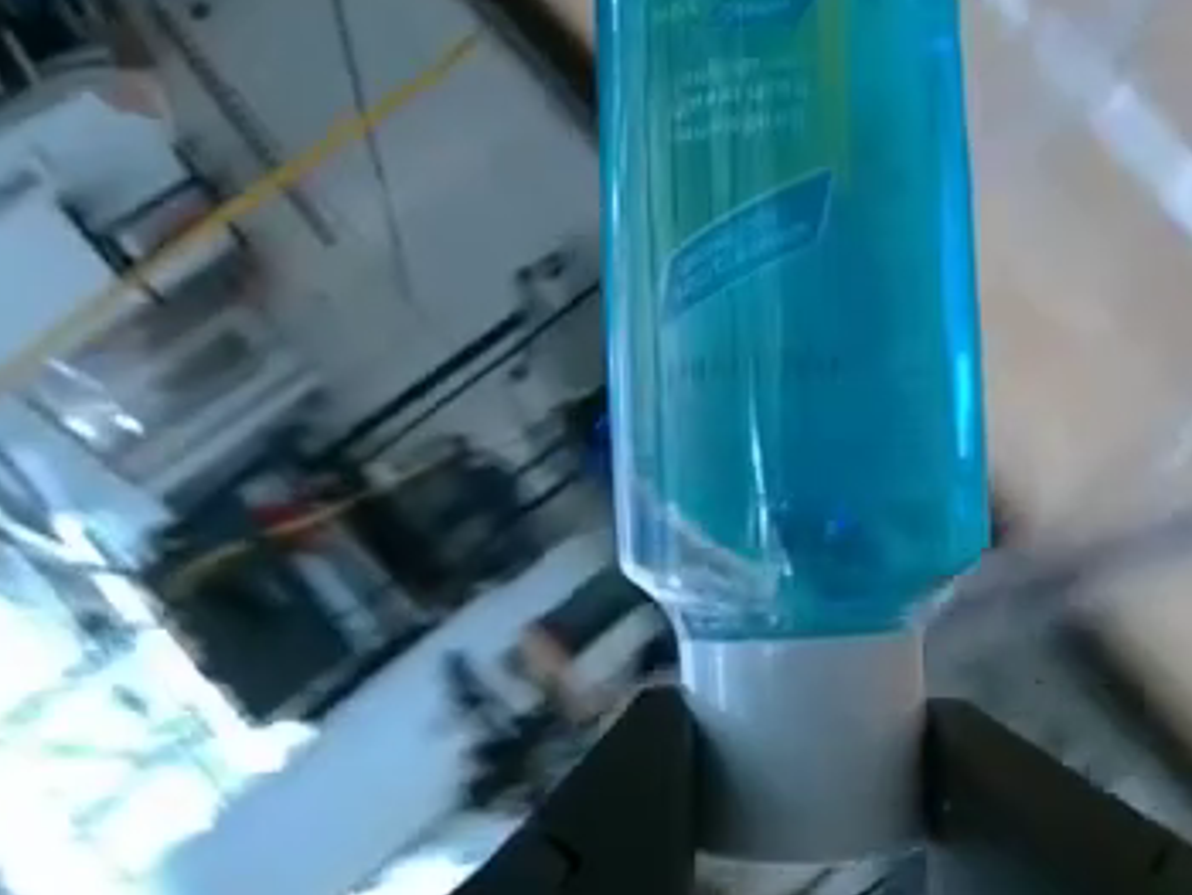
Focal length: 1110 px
Operator: The white cap — depth (inches)?
Robot: approximately 4 inches
